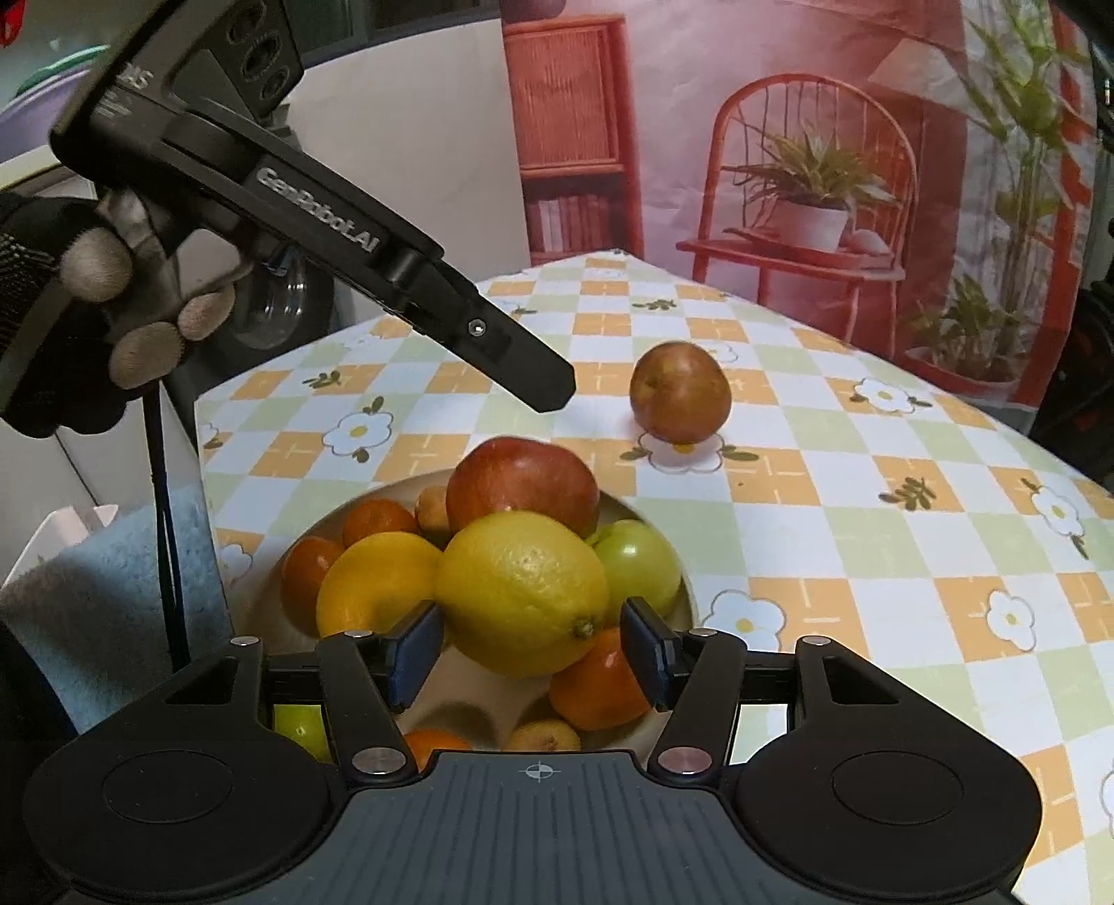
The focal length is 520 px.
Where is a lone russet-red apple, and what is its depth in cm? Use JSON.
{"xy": [681, 402], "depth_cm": 29.3}
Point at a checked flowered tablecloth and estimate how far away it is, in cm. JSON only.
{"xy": [871, 530], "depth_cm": 24.9}
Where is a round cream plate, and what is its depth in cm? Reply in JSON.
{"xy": [686, 599], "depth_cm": 20.2}
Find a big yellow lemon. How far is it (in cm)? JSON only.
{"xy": [523, 592], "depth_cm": 13.5}
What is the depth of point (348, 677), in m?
0.078
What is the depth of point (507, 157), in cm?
105.6
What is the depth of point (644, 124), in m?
0.708
